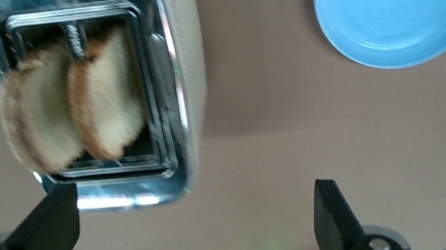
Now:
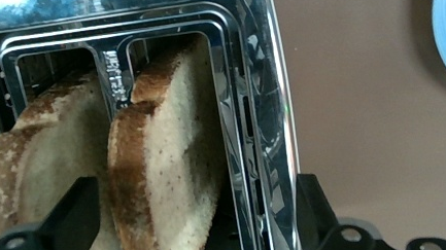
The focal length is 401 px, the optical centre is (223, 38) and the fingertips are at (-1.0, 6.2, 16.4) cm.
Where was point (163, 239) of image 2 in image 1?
[100, 128]
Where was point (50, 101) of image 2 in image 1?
[38, 53]
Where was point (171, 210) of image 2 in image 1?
[107, 115]
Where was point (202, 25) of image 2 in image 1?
[124, 13]
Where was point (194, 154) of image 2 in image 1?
[126, 86]
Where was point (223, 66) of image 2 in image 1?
[137, 37]
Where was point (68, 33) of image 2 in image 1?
[47, 15]
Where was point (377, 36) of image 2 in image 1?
[280, 10]
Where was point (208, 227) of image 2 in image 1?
[134, 129]
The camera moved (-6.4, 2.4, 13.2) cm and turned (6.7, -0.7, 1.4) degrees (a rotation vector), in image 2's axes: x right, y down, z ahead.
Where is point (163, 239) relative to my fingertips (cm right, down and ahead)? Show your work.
Same point in image 1: (100, 128)
Lens distortion: small
With the camera's turn undone = (100, 128) rotated by (-6.7, 0.7, -1.4) degrees = (104, 181)
Parallax in x = 104 - 163 = -59 px
Pixels from centre = 104 - 223 = -119 px
Depth = (focal length * move right - pixels from centre * move ahead) / parallax = (401 * (-6.4) - (-119) * 13.2) / (-59) = (-2566.4 - (-1570.8)) / (-59) = -995.6 / (-59) = 16.9 cm
Right of the camera = (x - centre x) * depth / focal length = (163 - 223) * 16.9 / 401 = -2.5 cm
Down from the camera = (y - centre y) * depth / focal length = (239 - 38) * 16.9 / 401 = 8.5 cm
Offset = (right, down, depth) - fingertips = (-2.5, 8.5, 16.9) - (-1.0, 6.2, 16.4) = (-1.5, 2.3, 0.5) cm
Would closing now pinch that exact spot? no
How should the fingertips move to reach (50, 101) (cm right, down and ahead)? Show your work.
Same point in image 1: (38, 53)
Lens distortion: small
With the camera's turn undone = (38, 53) rotated by (-6.7, 0.7, -1.4) degrees = (43, 105)
Parallax in x = 43 - 50 = -7 px, too small to triangulate
Estimated depth: about 18.2 cm
Right of the camera = (x - centre x) * depth / focal length = (50 - 223) * 18.2 / 401 = -7.9 cm
Down from the camera = (y - centre y) * depth / focal length = (101 - 38) * 18.2 / 401 = 2.9 cm
Offset = (right, down, depth) - fingertips = (-7.9, 2.9, 18.2) - (-1.0, 6.2, 16.4) = (-6.9, -3.3, 1.8) cm
Would closing now pinch that exact spot? no
